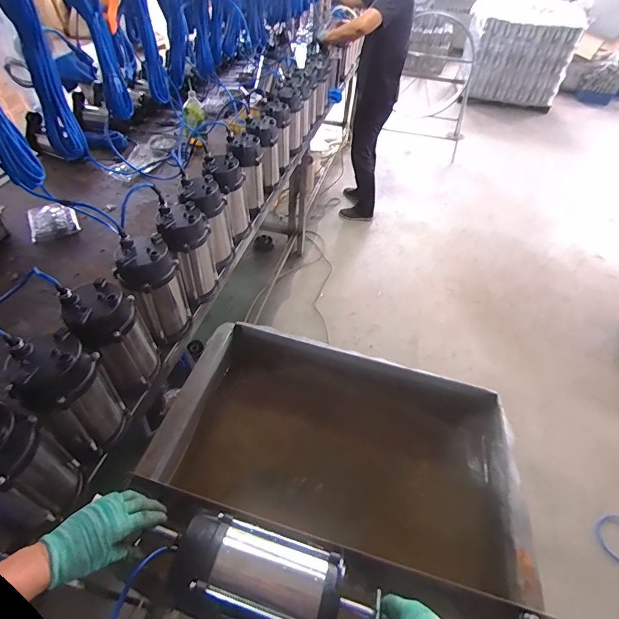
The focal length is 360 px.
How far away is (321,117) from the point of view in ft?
6.14

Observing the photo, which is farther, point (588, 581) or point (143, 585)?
point (588, 581)

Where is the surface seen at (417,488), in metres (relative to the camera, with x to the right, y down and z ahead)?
(0.264, 0.438, 0.916)

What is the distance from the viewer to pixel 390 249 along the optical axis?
244.7 cm

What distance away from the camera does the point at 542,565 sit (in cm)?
134.7

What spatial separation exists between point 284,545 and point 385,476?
17.00 inches

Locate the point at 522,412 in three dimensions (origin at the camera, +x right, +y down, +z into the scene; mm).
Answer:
(995, 476, 1742)

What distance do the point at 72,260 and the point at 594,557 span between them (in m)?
2.06

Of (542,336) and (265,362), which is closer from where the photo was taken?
(265,362)

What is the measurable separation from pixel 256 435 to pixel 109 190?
1.03 metres

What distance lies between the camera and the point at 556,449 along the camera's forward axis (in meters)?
1.65

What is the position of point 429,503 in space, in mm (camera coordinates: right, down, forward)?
(286, 462, 892)

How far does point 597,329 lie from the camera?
6.742 ft

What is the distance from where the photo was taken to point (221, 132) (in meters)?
1.65

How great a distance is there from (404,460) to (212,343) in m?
0.58

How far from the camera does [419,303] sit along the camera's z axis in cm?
210.2

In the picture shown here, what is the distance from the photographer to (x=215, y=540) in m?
0.56

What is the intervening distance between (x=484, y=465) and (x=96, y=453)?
33.32 inches

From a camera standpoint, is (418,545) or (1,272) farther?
(1,272)

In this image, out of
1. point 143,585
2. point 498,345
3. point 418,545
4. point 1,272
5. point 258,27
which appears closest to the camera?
point 143,585

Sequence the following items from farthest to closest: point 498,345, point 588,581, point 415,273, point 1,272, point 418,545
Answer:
1. point 415,273
2. point 498,345
3. point 588,581
4. point 1,272
5. point 418,545

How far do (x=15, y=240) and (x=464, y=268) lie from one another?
2.26m

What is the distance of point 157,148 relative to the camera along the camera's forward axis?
1.62 meters
